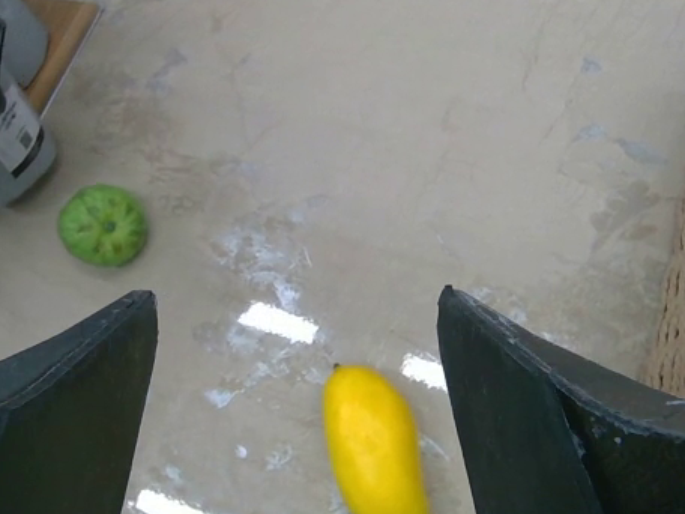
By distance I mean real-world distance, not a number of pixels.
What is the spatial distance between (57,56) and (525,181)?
52.2 cm

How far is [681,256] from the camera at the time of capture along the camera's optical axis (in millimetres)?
441

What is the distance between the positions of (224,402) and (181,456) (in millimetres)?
55

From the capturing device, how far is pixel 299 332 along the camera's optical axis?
0.497m

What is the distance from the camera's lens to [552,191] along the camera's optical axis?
50.4 cm

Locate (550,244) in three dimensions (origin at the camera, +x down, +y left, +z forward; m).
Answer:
(-0.011, -0.167, 0.489)

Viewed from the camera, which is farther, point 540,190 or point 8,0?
point 8,0

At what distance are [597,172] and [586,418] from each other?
474 millimetres

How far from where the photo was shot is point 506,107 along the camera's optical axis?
0.538 metres

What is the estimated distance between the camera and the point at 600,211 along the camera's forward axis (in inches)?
19.35

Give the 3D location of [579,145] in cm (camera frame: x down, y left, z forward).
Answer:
(-9.6, -20.2, 51.5)

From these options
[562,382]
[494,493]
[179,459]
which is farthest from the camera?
[179,459]

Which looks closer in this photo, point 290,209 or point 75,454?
point 75,454

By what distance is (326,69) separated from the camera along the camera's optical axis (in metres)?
0.585

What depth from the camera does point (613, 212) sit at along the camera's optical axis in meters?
0.489

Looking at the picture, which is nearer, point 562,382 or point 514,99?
point 562,382

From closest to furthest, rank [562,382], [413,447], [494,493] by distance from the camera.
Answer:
[562,382] < [494,493] < [413,447]

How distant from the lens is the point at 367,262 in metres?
0.509

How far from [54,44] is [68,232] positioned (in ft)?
0.947

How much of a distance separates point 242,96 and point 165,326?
9.57 inches

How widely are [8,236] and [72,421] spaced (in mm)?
572

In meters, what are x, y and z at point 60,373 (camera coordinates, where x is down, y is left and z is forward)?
(0.018, 0.044, 0.090)

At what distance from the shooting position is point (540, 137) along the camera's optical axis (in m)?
0.523
